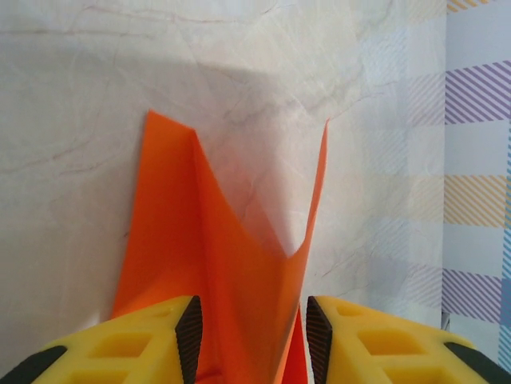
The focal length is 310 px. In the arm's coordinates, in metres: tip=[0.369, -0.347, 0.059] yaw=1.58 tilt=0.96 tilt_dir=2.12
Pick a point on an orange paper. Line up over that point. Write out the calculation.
Orange paper: pixel (190, 247)
Going straight down, the gripper lands at: (176, 287)
Error right in the picture ≈ 0.006 m
Error up in the picture ≈ 0.014 m
Picture right, in the arm's axes = (cos(yaw), sin(yaw)) = (cos(1.58), sin(1.58)) = (-0.009, 1.000)
Picture up, in the arm's axes = (-sin(yaw), cos(yaw)) = (-1.000, -0.009)
Move = error right × picture right + error up × picture up = 0.006 × (-0.009, 1.000) + 0.014 × (-1.000, -0.009) = (-0.014, 0.006) m
Target = tip + move = (0.369, -0.347) + (-0.014, 0.006) = (0.355, -0.341) m
Distance to move = √((-0.014)² + 0.006²) = 0.015 m
Lined up already (within 0.02 m)? 0.015 < 0.02, so yes
